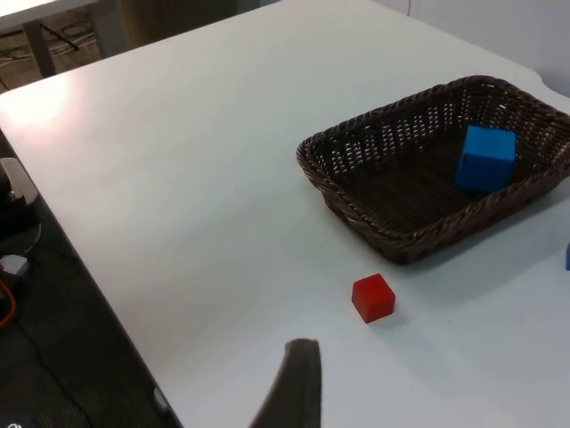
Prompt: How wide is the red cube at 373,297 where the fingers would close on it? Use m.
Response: 0.039 meters

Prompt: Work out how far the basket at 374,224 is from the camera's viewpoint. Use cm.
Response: 51.7 centimeters

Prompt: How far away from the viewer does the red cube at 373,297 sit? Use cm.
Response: 48.9 centimeters

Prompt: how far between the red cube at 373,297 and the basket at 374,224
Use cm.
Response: 7.2 centimeters

